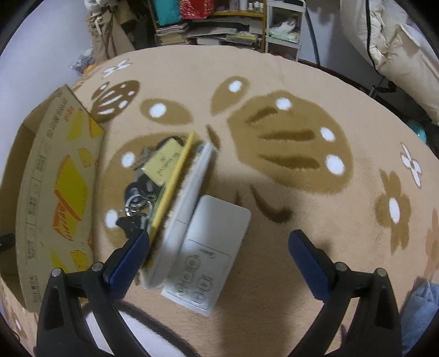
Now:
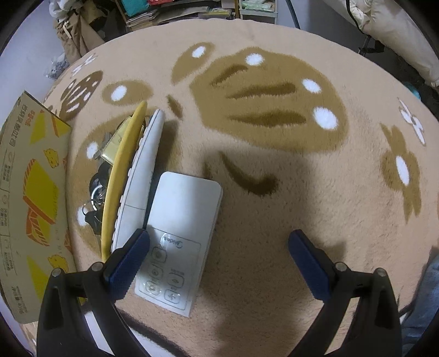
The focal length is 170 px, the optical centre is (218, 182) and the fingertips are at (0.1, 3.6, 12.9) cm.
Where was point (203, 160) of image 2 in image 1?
[236, 189]
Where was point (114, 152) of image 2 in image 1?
[158, 169]
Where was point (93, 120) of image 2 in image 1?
[130, 130]
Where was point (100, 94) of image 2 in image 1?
[138, 106]
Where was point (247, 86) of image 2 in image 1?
[276, 130]
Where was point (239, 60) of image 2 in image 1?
[271, 102]
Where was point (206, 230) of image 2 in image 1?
[236, 246]
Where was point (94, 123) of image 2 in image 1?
[131, 134]
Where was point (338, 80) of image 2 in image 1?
[350, 129]
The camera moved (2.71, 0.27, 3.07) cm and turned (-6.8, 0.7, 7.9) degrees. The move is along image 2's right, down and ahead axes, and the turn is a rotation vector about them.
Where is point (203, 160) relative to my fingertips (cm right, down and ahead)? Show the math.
Match in image 1: (236, 189)
Lens distortion: small
With the camera's turn undone = (236, 189) rotated by (6.8, -0.7, -7.9) degrees = (233, 166)
Shift in x = 233 − 203 = 30 px
Pixels from centre = 233 − 218 = 15 px
Depth = (focal length × move right − pixels from centre × move ahead) ÷ shift = (170 × 2.71 − 15 × 3.07) ÷ 30 = (460.7 − 46.05) ÷ 30 = 414.65 ÷ 30 = 13.8 cm
Right of the camera = (x − centre x) × depth ÷ focal length = (203 − 218) × 13.8 ÷ 170 = -1.2 cm
Down from the camera = (y − centre y) × depth ÷ focal length = (160 − 182) × 13.8 ÷ 170 = -1.8 cm
Offset = (right, down, depth) − fingertips = (-1.2, -1.8, 13.8) − (0.1, 3.6, 12.9) = (-1.3, -5.4, 0.9) cm
Between the fingers? no
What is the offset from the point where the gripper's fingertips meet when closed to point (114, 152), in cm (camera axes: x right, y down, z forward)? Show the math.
Match in image 1: (158, 169)
Lens distortion: too large to triangulate
Depth ≈ 13.9 cm
Right of the camera ≈ -10.0 cm
Down from the camera ≈ -2.9 cm
Offset = (right, down, depth) − fingertips = (-10.0, -2.9, 13.9) − (0.1, 3.6, 12.9) = (-10.1, -6.5, 1.0) cm
Between the fingers? no
